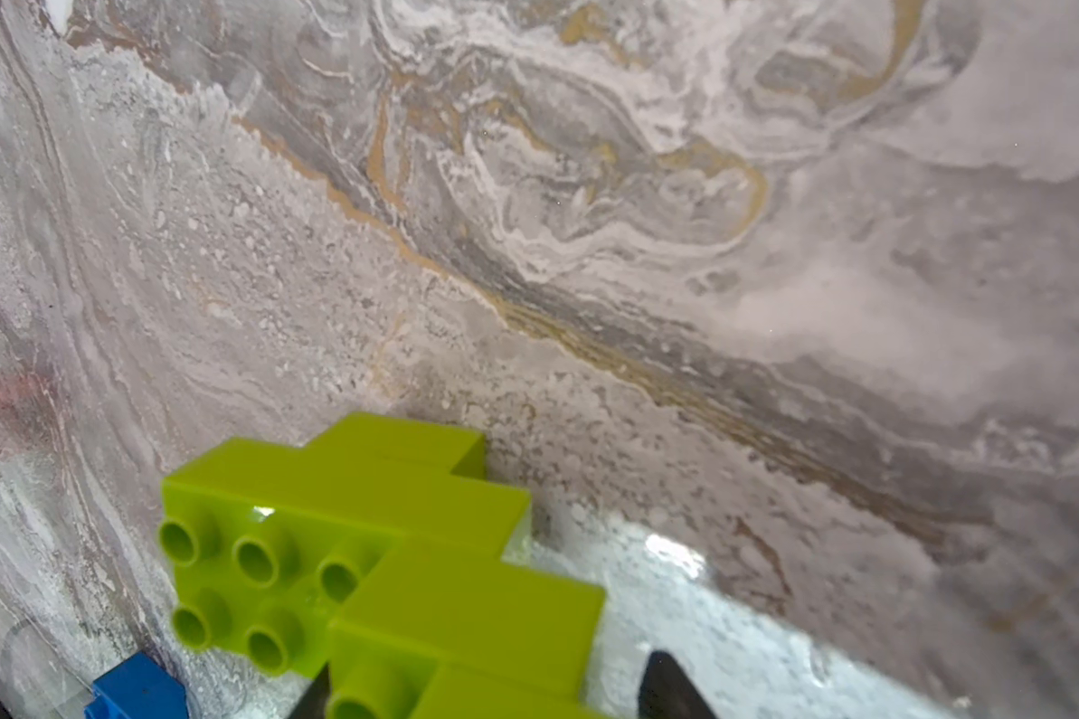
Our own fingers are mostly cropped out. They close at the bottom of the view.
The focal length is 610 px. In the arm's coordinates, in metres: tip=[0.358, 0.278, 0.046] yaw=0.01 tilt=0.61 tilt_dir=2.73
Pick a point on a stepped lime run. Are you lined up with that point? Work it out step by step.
Stepped lime run: pixel (345, 510)
Going straight down, the gripper lands at: (583, 579)
Offset right in the image ≈ -0.028 m
Offset up in the image ≈ 0.021 m
Image right, in the arm's axes = (cos(yaw), sin(yaw)) = (cos(0.01), sin(0.01)) = (1.000, 0.010)
Image up, in the arm's axes = (-sin(yaw), cos(yaw)) = (-0.010, 1.000)
Move = offset right * image right + offset up * image up = -0.028 * (1.000, 0.010) + 0.021 * (-0.010, 1.000) = (-0.028, 0.021) m
Target = tip + move = (0.358, 0.278) + (-0.028, 0.021) = (0.330, 0.299) m
Length of the move = sqrt((-0.028)^2 + 0.021^2) = 0.035 m
Lined up (within 0.02 m)? 0.035 >= 0.02, so no
